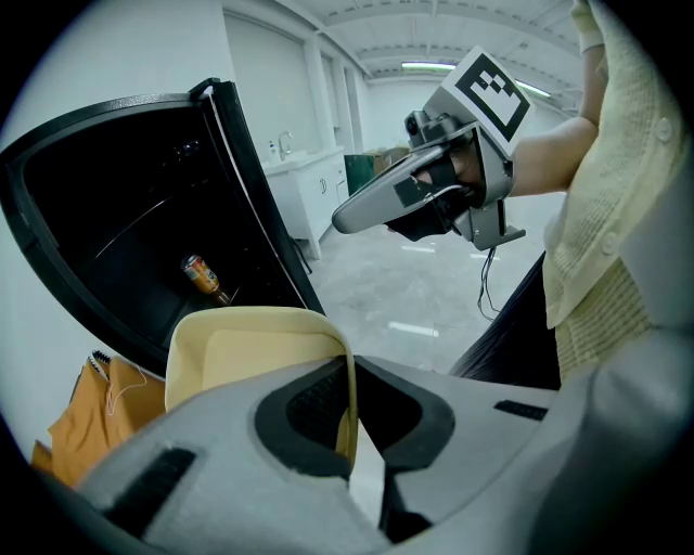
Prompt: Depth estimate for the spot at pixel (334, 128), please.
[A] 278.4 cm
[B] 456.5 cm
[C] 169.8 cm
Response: [A] 278.4 cm

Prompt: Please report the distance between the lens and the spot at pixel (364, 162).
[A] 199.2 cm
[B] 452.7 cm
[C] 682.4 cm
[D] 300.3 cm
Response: [A] 199.2 cm

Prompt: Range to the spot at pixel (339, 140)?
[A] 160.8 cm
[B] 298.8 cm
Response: [B] 298.8 cm

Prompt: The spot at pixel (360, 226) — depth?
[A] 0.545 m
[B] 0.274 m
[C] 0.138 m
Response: [C] 0.138 m

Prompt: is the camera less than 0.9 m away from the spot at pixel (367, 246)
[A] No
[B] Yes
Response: [A] No

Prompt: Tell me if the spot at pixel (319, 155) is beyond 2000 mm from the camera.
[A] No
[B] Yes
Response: [A] No

